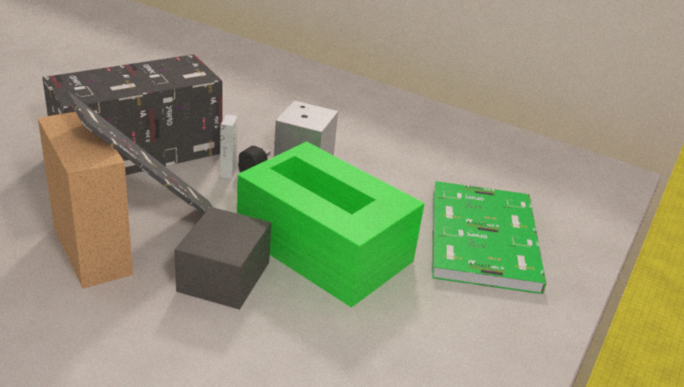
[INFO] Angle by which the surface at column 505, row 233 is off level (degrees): 0
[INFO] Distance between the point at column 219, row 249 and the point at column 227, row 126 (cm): 21
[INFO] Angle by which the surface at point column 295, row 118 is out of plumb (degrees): 90
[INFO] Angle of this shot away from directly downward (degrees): 57
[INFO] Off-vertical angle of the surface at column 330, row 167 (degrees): 90
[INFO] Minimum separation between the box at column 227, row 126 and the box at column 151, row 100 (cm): 3
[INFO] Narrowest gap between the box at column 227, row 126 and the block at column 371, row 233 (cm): 9
